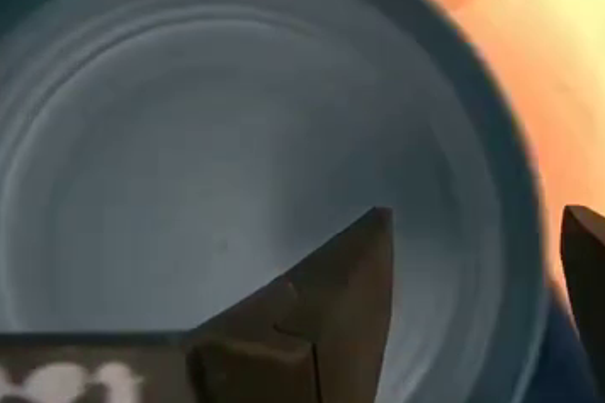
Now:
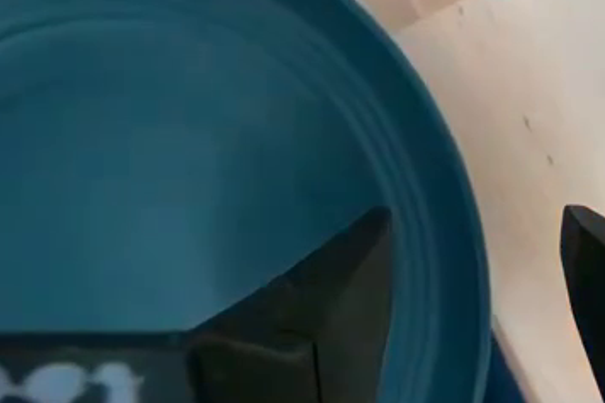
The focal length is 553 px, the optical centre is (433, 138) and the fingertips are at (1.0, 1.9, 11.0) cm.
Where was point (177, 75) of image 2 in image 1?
[263, 64]
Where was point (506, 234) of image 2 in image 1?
[563, 181]
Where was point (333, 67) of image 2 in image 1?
[396, 47]
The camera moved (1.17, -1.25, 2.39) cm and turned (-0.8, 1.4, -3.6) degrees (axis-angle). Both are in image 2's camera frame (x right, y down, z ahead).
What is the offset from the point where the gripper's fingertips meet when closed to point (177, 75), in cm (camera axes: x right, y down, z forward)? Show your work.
Same point in image 1: (263, 64)
Lens distortion: small
Corrected for the turn = (263, 64) rotated by (0.8, -1.4, 3.6) degrees = (253, 44)
Shift in x = 253 - 177 = 76 px
Pixels from centre = 253 - 433 = -180 px
Depth = (focal length * move right - pixels from centre * move ahead) / shift = (553 * 1.17 - (-180) * 2.39) / 76 = (647.01 - (-430.2)) / 76 = 1077.21 / 76 = 14.2 cm
Right of the camera = (x - centre x) * depth / focal length = (177 - 433) * 14.2 / 553 = -6.6 cm
Down from the camera = (y - centre y) * depth / focal length = (75 - 138) * 14.2 / 553 = -1.6 cm
From the fingertips = (right, down, depth) - fingertips = (-6.6, -1.6, 14.2) - (1.0, 1.9, 11.0) = (-7.6, -3.5, 3.2) cm
Between the fingers? no
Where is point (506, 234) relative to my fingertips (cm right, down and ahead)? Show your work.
Same point in image 1: (563, 181)
Lens distortion: small
Corrected for the turn = (563, 181) rotated by (0.8, -1.4, 3.6) degrees = (546, 181)
Shift in y = 181 - 234 = -53 px
Pixels from centre = 181 - 138 = 43 px
Depth = (focal length * move down - pixels from centre * move ahead) / shift = (553 * (-1.25) - 43 * 2.39) / (-53) = (-691.25 - 102.77) / (-53) = -794.02 / (-53) = 15.0 cm
Right of the camera = (x - centre x) * depth / focal length = (506 - 433) * 15.0 / 553 = 2.0 cm
Down from the camera = (y - centre y) * depth / focal length = (234 - 138) * 15.0 / 553 = 2.6 cm
From the fingertips = (right, down, depth) - fingertips = (2.0, 2.6, 15.0) - (1.0, 1.9, 11.0) = (1.0, 0.7, 4.0) cm
Between the fingers? no
